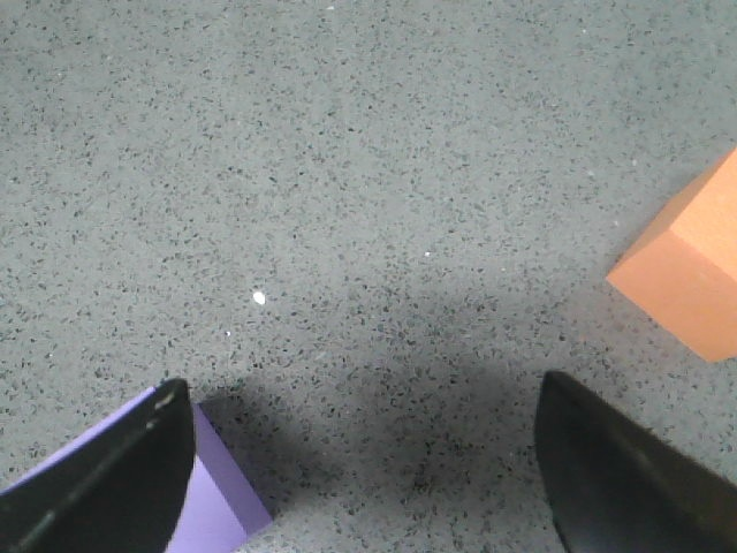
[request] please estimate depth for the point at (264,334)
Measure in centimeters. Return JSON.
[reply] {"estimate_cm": 26.3}
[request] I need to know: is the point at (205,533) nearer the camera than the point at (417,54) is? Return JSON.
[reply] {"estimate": true}
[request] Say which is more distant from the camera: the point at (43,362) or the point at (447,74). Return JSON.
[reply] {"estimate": "point at (447,74)"}
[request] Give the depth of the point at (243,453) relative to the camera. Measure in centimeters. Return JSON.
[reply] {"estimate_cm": 24.6}
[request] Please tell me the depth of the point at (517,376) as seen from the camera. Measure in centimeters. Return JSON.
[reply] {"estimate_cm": 26.0}
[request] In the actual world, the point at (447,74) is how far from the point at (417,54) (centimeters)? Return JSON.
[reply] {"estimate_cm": 2.1}
